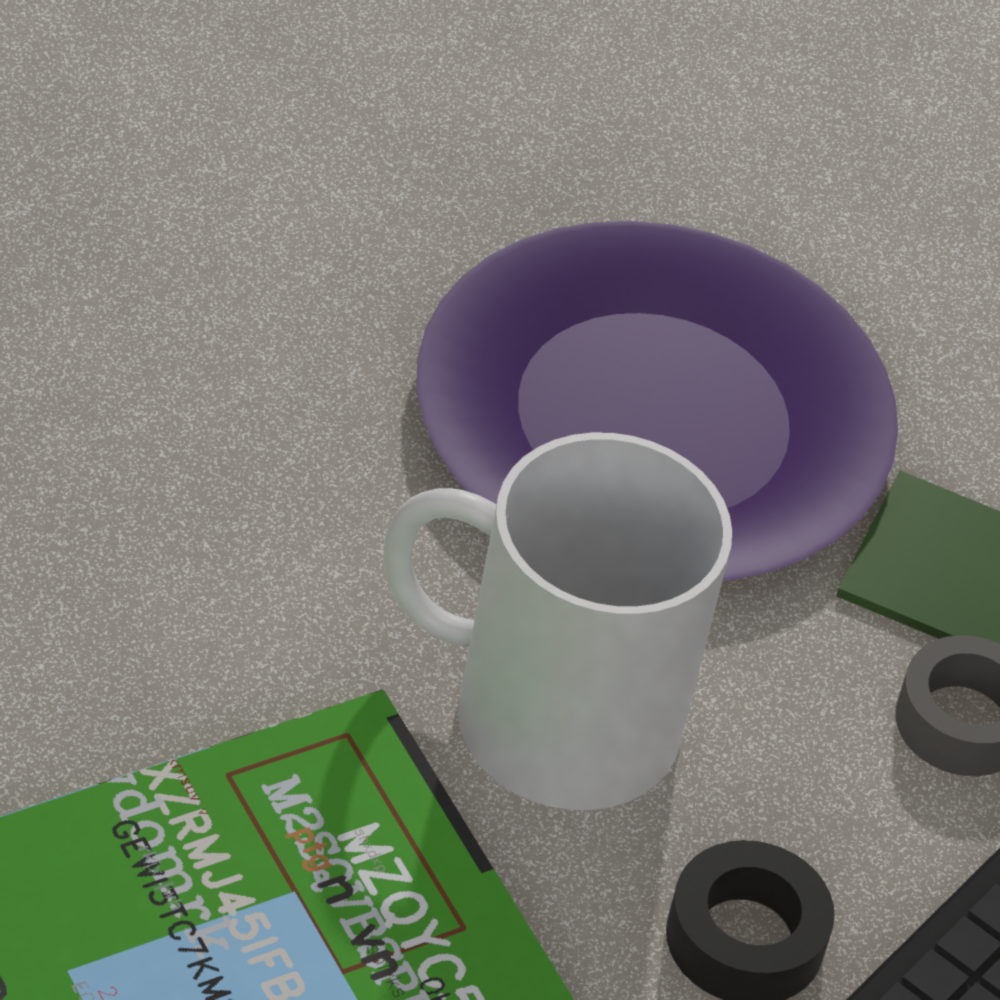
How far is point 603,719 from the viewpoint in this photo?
4.745 ft

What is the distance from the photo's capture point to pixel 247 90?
5.563 ft

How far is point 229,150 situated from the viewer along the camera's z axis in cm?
167.2

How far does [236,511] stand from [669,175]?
0.825ft

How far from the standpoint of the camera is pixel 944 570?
5.152ft

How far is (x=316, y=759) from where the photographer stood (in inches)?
57.82

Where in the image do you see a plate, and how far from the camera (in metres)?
[666,375], 1.618 metres

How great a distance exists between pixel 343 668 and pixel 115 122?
278 millimetres

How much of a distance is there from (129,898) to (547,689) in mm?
154

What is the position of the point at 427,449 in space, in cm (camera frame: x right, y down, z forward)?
(-2.7, -1.8, 158.4)

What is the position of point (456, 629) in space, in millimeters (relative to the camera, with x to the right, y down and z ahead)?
(-15, 45, 1492)

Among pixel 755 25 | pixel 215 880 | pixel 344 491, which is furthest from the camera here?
pixel 755 25

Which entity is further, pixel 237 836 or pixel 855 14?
pixel 855 14

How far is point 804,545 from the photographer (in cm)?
155.8

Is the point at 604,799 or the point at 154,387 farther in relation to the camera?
the point at 154,387

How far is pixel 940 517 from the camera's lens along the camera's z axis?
1.587m

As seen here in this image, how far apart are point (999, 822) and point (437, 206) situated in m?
0.341

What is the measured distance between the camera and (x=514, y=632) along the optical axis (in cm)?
143.2
